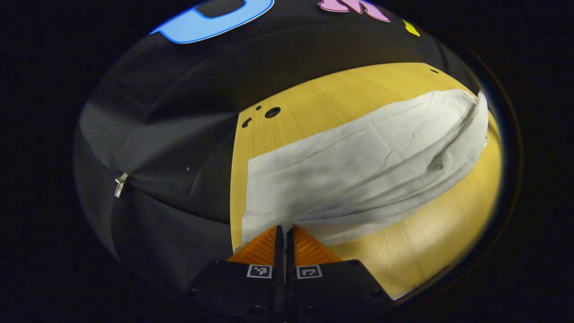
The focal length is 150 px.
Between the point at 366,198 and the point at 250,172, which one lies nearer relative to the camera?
the point at 366,198

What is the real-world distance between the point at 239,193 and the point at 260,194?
0.186 feet

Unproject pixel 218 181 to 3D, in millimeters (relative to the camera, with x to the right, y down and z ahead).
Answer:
(-275, 78, 529)

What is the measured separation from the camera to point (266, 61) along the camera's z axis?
31.9 cm

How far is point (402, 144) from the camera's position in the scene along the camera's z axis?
0.595ft

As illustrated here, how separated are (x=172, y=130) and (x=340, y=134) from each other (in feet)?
1.715

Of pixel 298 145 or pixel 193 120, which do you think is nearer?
pixel 298 145

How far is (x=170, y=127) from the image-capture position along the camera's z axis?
0.364m

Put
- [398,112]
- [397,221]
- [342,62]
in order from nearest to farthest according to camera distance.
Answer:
1. [397,221]
2. [398,112]
3. [342,62]

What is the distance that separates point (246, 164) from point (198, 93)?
0.312 meters

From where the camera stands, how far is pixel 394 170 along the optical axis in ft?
0.551

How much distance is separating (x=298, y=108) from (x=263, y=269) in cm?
39.8

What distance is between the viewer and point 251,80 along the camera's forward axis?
0.381 meters

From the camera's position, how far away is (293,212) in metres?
0.206

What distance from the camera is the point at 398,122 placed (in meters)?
0.205

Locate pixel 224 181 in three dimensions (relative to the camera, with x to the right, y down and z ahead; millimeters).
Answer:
(-255, 79, 544)

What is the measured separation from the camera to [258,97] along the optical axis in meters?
0.461

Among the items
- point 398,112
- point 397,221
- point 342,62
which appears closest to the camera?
point 397,221

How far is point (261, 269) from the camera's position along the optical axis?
0.064 meters

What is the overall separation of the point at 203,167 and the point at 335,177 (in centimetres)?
48.8

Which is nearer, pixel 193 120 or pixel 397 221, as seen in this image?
pixel 397 221

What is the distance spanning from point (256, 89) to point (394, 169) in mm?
477

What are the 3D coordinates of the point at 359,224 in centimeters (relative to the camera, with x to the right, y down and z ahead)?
(9.5, 9.0, 15.4)
